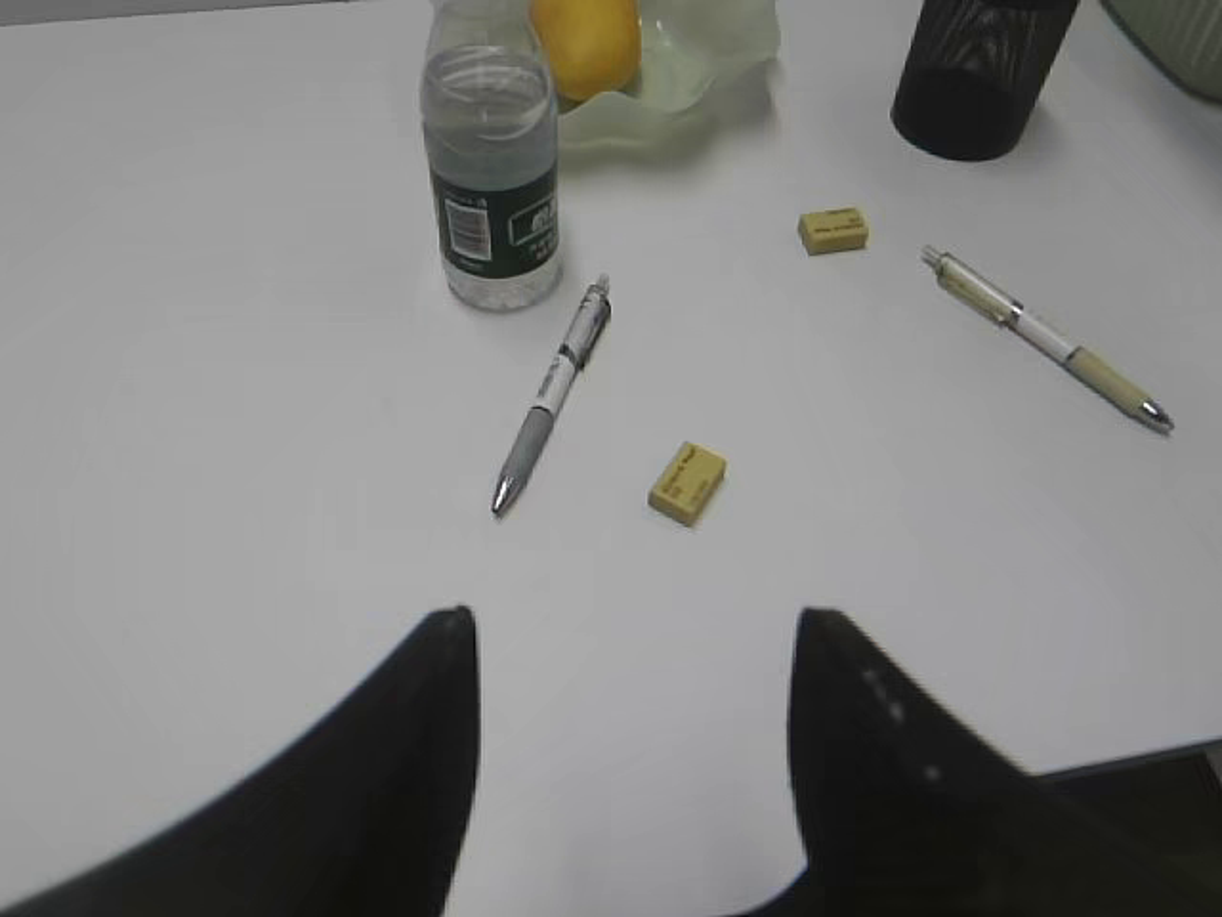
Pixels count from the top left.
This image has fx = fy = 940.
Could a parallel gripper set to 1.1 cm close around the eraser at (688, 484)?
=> no
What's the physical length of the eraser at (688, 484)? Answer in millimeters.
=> 35 mm
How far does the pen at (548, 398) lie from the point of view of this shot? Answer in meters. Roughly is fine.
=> 0.43 m
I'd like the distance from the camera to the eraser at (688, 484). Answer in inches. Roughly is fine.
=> 16 in
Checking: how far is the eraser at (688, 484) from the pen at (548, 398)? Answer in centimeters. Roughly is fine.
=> 8 cm
